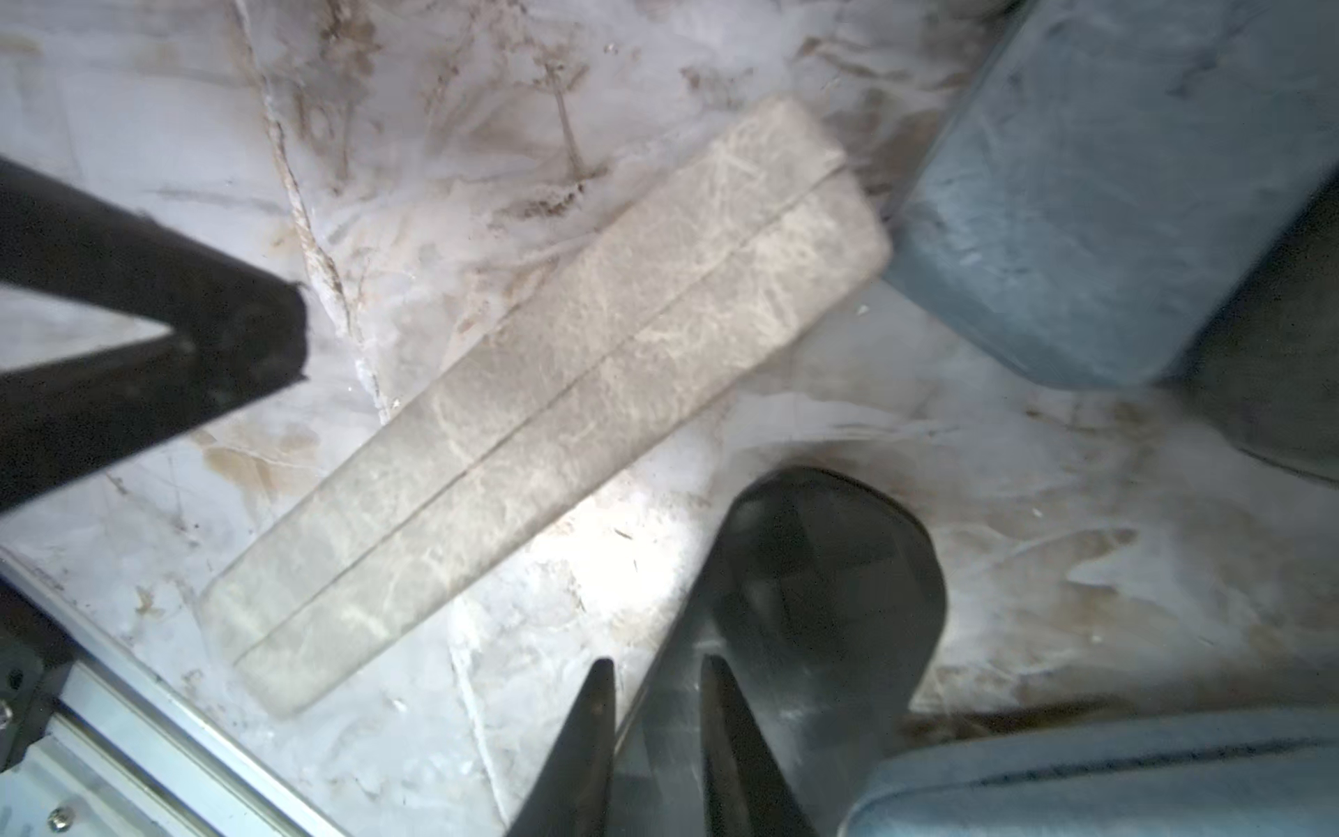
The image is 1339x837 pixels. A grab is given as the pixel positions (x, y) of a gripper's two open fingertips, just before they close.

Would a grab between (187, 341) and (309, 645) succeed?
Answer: No

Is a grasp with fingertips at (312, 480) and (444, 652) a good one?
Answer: No

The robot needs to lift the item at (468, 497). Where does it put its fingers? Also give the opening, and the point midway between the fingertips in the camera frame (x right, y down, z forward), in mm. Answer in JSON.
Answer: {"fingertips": [[481, 329], [615, 527]], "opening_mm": 56, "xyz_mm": [-28, 3, 117]}

